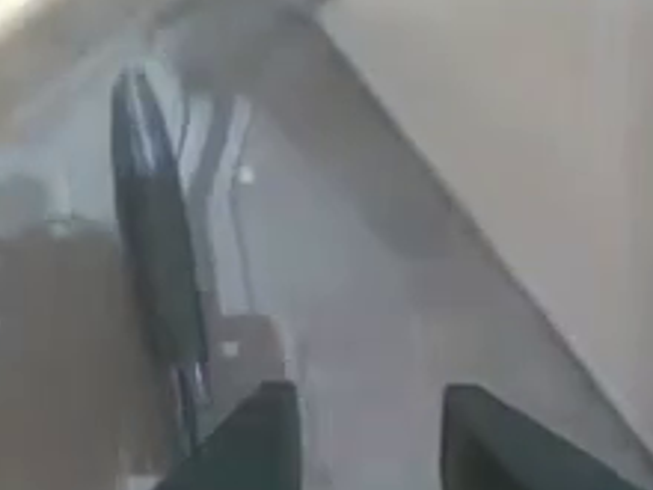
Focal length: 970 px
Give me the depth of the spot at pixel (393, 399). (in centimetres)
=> 19.8 cm
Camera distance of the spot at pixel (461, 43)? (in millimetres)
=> 206 mm
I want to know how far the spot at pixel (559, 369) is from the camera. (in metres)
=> 0.211 m
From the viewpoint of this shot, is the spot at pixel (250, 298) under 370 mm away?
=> yes
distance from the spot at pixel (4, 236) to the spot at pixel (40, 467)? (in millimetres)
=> 44 mm
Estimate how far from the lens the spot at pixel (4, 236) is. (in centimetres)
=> 17.5 cm
